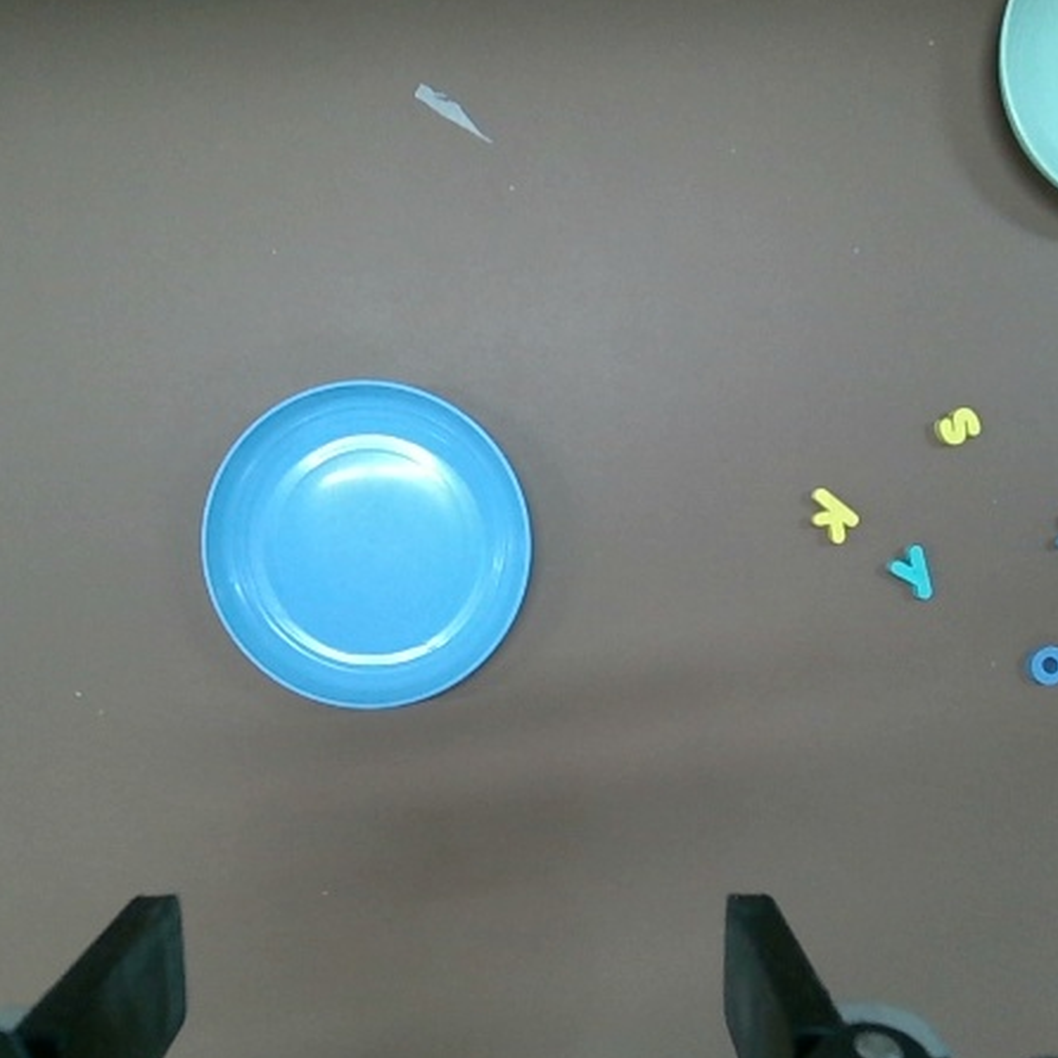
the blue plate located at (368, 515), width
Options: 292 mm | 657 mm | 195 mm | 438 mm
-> 195 mm
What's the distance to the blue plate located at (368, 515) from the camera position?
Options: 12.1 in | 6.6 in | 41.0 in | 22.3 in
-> 22.3 in
